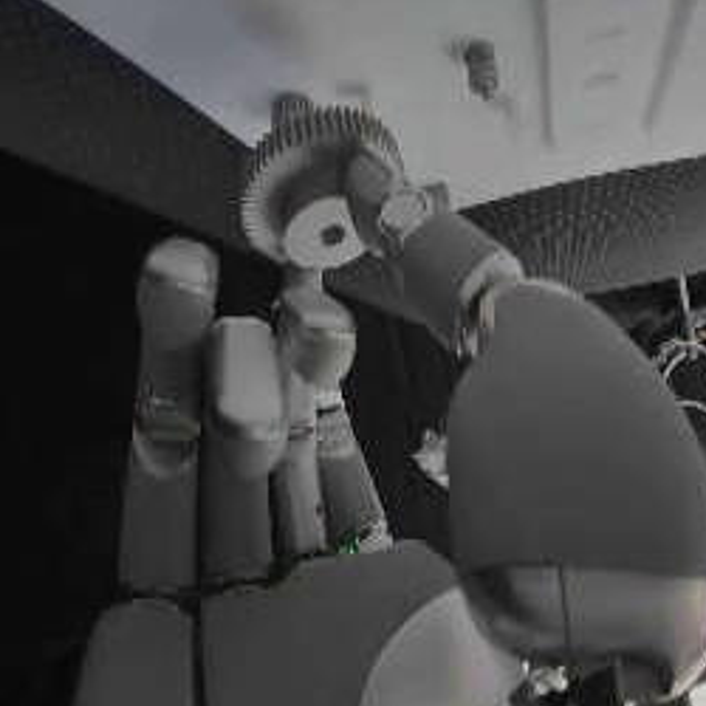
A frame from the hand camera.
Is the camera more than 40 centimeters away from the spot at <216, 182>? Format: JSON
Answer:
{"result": false}
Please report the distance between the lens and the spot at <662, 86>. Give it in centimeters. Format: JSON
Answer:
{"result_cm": 13.7}
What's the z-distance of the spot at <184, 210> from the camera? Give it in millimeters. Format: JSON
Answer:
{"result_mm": 273}
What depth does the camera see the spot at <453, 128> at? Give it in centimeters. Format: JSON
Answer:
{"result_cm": 19.7}
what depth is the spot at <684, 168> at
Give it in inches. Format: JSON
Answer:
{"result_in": 8.4}
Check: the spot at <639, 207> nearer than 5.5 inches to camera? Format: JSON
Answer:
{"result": false}
